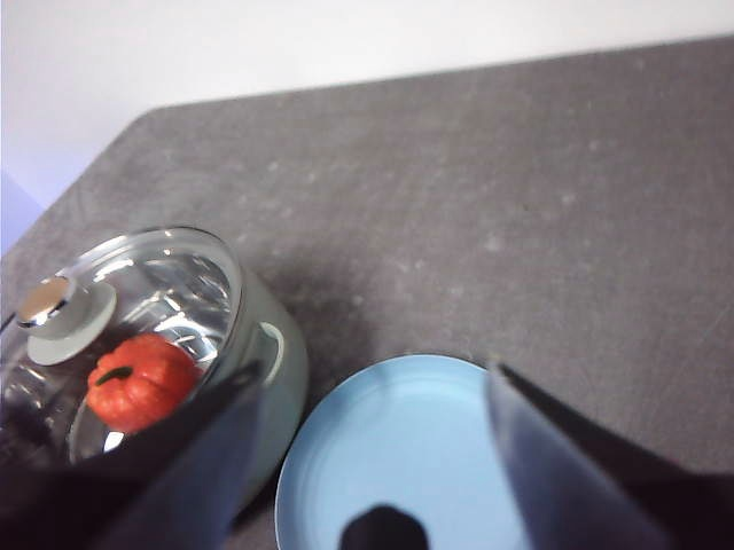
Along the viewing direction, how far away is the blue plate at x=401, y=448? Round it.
Roughly 40cm.
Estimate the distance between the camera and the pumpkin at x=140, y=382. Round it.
Roughly 39cm.
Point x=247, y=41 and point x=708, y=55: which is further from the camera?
Point x=247, y=41.
